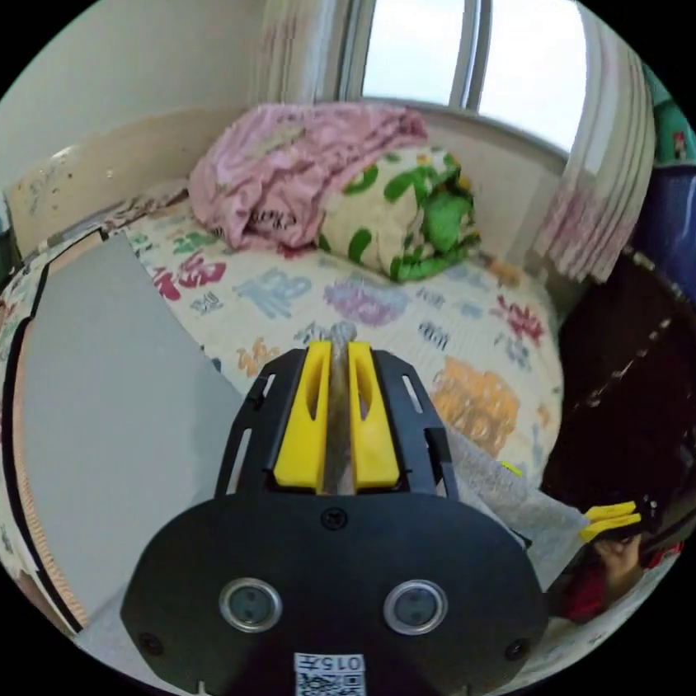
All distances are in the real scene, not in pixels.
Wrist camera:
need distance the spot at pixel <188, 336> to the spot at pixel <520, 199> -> 181.5 cm
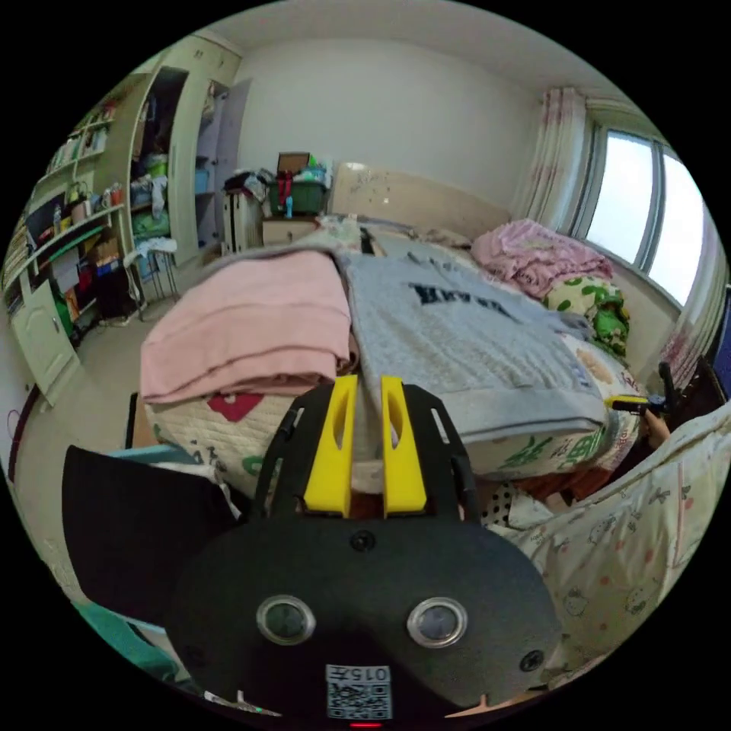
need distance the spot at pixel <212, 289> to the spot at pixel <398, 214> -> 324.0 cm
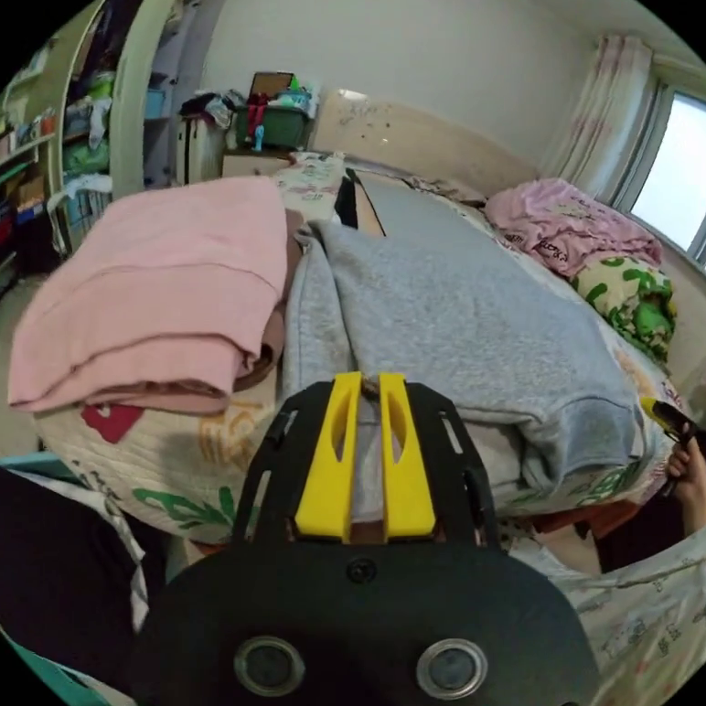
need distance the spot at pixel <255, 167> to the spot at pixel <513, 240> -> 235.3 cm
